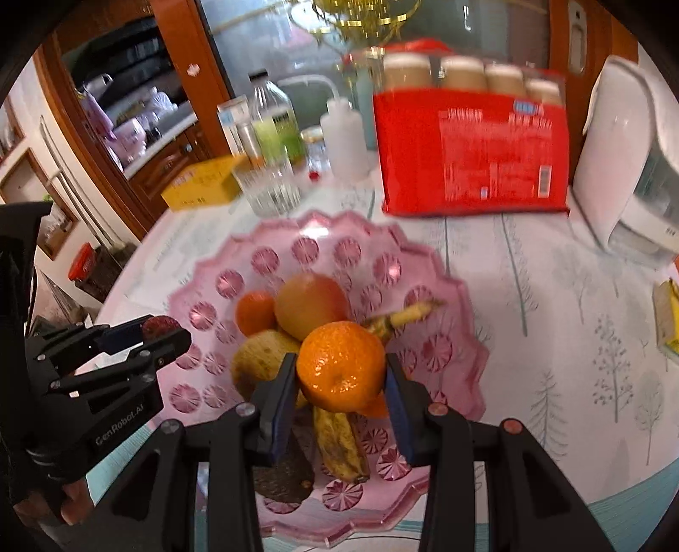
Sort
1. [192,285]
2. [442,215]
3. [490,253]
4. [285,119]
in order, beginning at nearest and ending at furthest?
[192,285] < [490,253] < [442,215] < [285,119]

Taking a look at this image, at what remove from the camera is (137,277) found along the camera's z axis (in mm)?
363

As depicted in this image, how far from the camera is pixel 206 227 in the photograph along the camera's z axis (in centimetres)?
38.9

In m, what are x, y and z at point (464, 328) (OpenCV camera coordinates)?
(0.085, 0.024, 0.162)

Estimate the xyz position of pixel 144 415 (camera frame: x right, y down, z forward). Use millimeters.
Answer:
(-91, 57, 84)

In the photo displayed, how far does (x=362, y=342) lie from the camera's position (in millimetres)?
105

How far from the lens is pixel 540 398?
0.570 ft

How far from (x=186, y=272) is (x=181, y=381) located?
0.199 metres

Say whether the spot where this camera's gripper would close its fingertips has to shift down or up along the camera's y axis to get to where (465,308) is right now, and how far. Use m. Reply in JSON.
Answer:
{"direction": "up", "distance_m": 0.025}

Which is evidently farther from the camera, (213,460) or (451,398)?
(451,398)

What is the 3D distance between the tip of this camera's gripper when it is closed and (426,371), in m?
0.082

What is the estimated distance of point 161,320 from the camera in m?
0.153

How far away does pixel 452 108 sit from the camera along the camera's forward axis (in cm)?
20.5

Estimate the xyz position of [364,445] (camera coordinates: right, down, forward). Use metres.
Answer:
(0.018, 0.113, 0.167)

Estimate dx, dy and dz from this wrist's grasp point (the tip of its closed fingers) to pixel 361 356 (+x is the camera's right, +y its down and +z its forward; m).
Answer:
(0.008, -0.011, -0.027)

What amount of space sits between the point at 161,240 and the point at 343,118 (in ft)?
1.277

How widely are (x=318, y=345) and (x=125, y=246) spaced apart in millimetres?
1502

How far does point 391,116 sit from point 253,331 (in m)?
0.258

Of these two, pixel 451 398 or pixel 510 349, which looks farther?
pixel 510 349

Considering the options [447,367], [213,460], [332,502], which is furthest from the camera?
[447,367]

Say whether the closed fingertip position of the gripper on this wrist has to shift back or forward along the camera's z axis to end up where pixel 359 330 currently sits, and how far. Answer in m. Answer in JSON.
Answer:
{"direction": "back", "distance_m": 0.020}

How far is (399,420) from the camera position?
0.267 ft

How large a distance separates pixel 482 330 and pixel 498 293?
0.164 ft

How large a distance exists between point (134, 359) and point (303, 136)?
40.7 centimetres

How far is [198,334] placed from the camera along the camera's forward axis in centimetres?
22.5

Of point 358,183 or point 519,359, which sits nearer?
point 519,359

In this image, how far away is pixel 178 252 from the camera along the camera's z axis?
1.208ft
